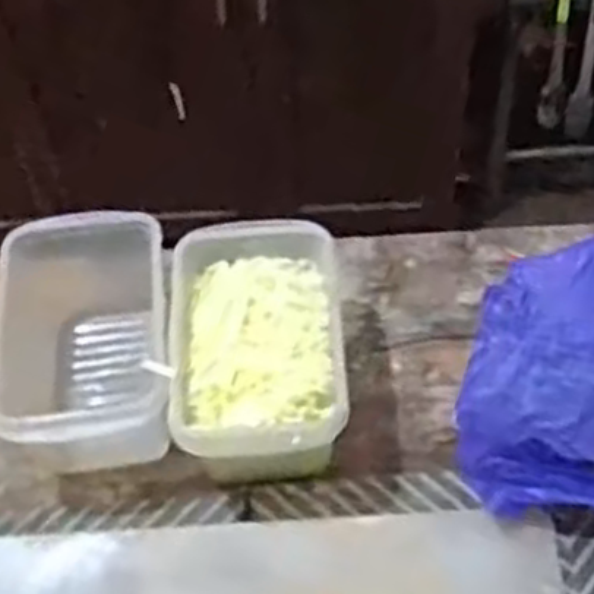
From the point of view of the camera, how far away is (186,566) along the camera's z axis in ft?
2.08

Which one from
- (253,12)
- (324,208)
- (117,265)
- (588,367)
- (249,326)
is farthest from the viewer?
(324,208)

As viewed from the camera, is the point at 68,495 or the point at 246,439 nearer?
the point at 246,439

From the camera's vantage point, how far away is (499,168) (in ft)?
5.83

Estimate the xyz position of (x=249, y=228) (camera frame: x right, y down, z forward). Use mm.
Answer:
(-31, -46, 670)

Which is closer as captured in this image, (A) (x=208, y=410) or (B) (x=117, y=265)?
(A) (x=208, y=410)

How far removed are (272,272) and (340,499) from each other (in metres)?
0.15

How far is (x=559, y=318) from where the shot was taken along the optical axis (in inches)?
23.40

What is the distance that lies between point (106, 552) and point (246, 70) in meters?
0.96

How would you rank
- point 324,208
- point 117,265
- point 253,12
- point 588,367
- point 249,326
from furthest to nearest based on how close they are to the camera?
point 324,208 > point 253,12 > point 117,265 > point 249,326 > point 588,367

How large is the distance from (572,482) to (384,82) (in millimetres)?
1004

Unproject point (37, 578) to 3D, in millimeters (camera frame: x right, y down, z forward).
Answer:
(-154, 167, 628)

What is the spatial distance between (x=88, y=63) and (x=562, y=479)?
1.08 meters

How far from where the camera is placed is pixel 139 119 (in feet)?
5.01

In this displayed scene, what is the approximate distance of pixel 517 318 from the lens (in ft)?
2.03

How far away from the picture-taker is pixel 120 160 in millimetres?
1560

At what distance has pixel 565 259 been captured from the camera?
632mm

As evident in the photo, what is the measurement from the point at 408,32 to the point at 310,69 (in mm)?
157

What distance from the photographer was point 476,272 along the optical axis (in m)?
0.75

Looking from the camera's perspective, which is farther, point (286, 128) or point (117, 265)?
point (286, 128)

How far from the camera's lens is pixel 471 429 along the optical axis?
601 mm

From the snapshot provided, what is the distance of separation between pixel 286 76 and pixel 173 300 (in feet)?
2.95

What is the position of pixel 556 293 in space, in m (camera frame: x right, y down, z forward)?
(0.159, -0.002, 0.607)
